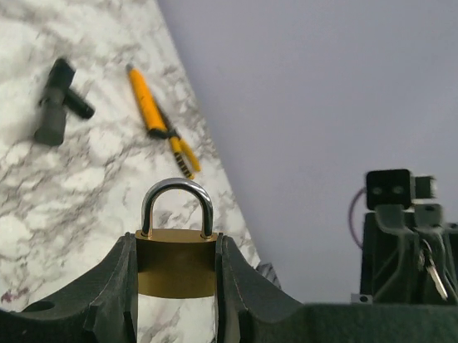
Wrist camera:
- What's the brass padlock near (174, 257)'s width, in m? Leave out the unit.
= 0.035
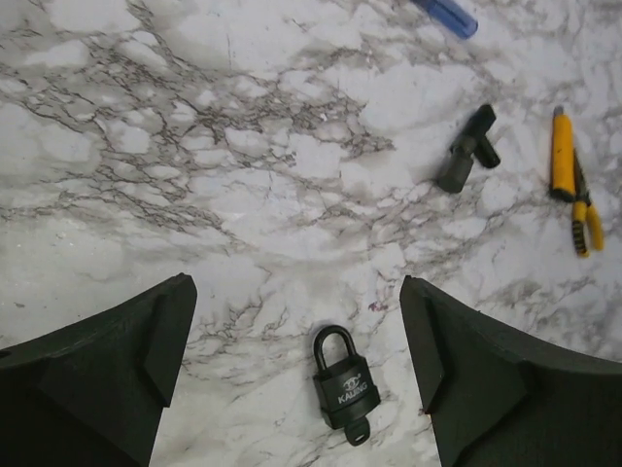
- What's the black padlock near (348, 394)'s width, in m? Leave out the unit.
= 0.054
